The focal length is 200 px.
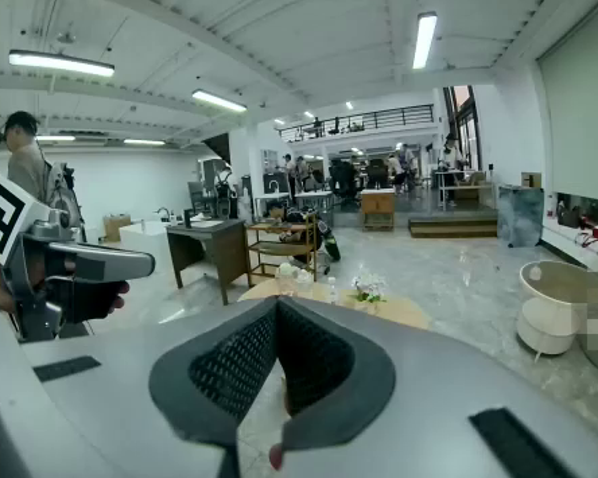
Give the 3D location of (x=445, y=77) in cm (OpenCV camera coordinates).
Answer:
(267.6, -265.8, 245.3)

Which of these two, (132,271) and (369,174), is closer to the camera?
(132,271)

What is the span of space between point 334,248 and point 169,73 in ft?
11.085

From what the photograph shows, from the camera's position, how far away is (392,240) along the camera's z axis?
3.208 meters

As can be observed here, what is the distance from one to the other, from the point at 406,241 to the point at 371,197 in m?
1.025

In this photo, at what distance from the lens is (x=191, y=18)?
1082mm

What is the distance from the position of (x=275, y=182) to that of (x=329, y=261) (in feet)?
8.682

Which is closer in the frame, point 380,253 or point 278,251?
point 278,251

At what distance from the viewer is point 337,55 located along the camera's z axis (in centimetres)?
215.0

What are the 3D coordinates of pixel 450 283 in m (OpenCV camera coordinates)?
(1.506, 0.495, 1.833)

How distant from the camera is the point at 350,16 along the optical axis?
1363mm

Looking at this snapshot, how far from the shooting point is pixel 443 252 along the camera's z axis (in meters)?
2.499

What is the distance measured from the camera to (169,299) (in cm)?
195.0

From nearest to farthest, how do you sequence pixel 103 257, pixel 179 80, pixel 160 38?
1. pixel 103 257
2. pixel 160 38
3. pixel 179 80

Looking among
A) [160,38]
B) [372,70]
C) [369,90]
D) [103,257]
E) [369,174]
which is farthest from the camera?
[369,174]

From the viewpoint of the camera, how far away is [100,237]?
393.7cm

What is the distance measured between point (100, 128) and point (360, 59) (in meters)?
5.190

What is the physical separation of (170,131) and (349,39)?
14.759ft

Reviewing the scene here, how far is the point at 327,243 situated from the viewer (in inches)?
101.39

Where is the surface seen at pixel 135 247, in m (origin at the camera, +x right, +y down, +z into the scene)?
(-2.570, 0.234, 2.689)

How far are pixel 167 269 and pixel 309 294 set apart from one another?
2.450 meters

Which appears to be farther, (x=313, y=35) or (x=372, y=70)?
(x=372, y=70)

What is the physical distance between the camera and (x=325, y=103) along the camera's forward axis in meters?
3.562
